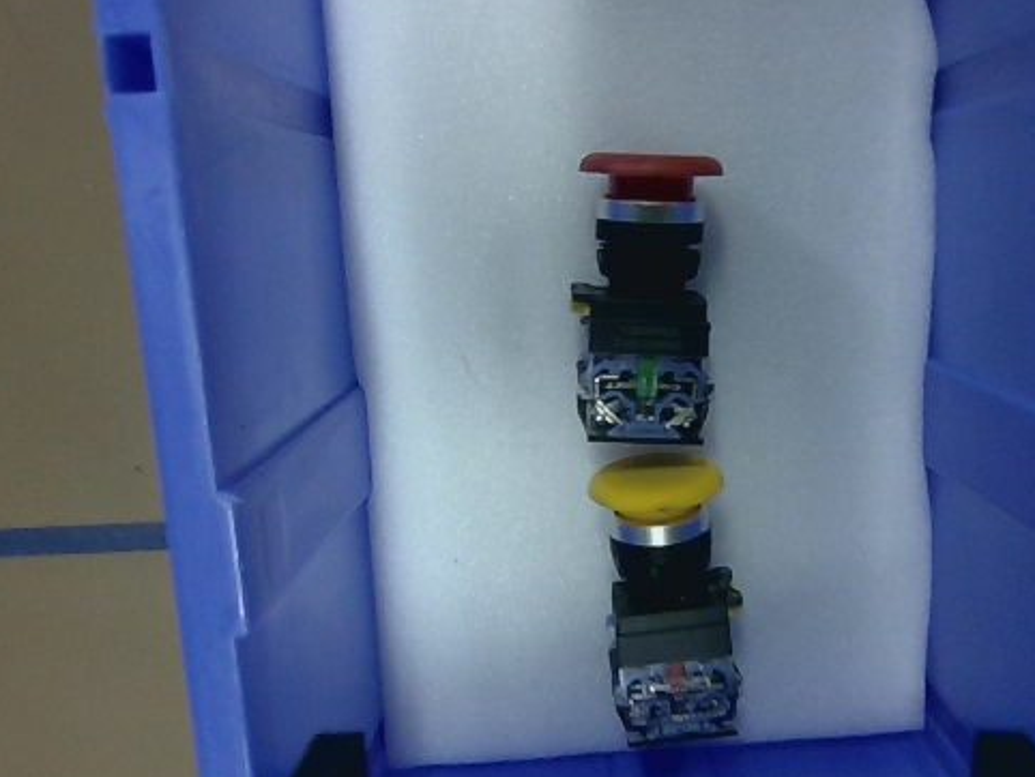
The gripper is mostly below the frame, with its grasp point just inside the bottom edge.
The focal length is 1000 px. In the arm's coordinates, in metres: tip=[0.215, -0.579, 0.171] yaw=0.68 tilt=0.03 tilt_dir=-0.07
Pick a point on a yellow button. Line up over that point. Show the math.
Yellow button: pixel (649, 488)
Going straight down, the gripper lands at: (638, 545)
Error right in the picture: about 0.003 m
Error up in the picture: about 0.015 m
Picture right, in the arm's axes = (cos(yaw), sin(yaw)) = (cos(0.68), sin(0.68)) = (0.778, 0.629)
Picture up, in the arm's axes = (-sin(yaw), cos(yaw)) = (-0.629, 0.778)
Move = error right * picture right + error up * picture up = 0.003 * (0.778, 0.629) + 0.015 * (-0.629, 0.778) = (-0.007, 0.014) m
New position = tip + move = (0.215, -0.579) + (-0.007, 0.014) = (0.208, -0.565) m
Length of the move = sqrt((-0.007)^2 + 0.014^2) = 0.016 m
Lined up before the move (within 0.02 m)? 0.016 < 0.02, so yes
